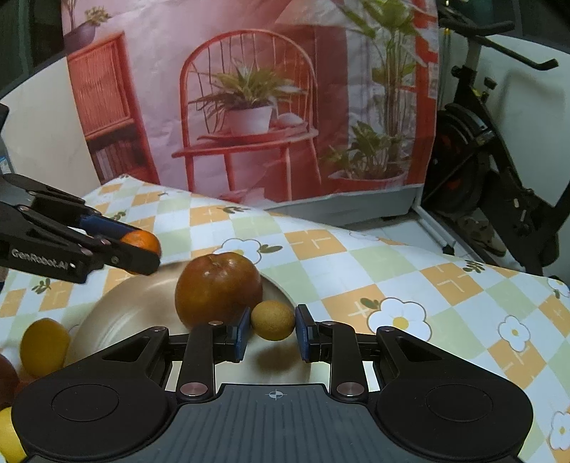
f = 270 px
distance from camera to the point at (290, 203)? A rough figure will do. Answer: About 37 inches
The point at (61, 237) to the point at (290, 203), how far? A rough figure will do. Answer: About 34 inches
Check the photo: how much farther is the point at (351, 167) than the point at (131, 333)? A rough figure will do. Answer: About 27 inches
